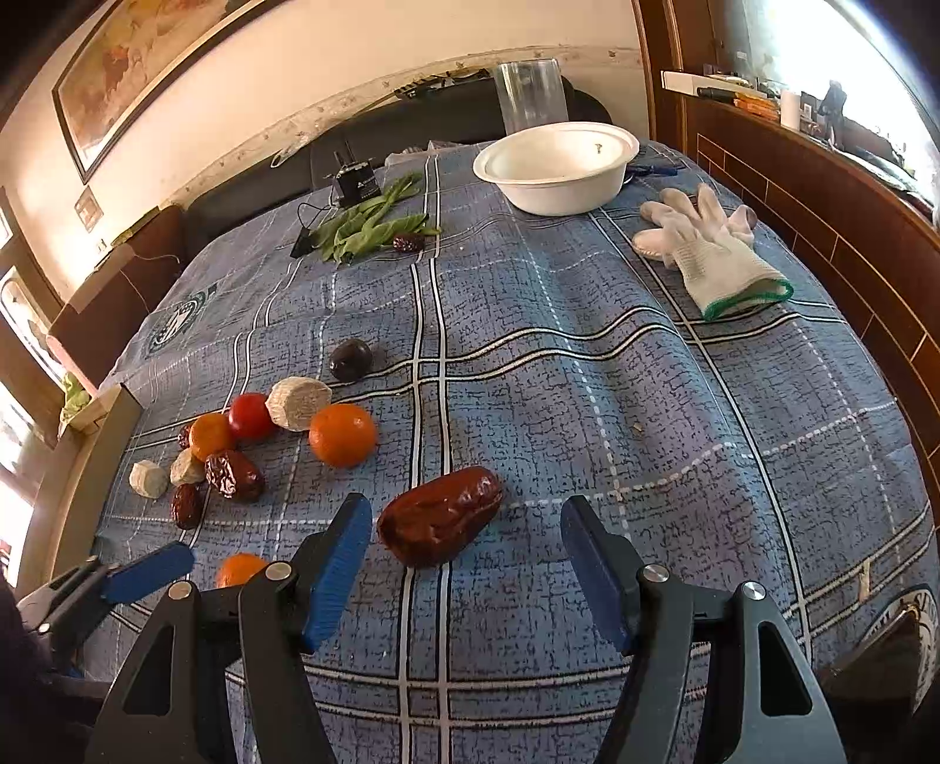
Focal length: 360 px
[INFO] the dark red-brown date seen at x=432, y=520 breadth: 2.7 centimeters.
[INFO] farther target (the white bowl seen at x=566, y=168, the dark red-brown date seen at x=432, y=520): The white bowl.
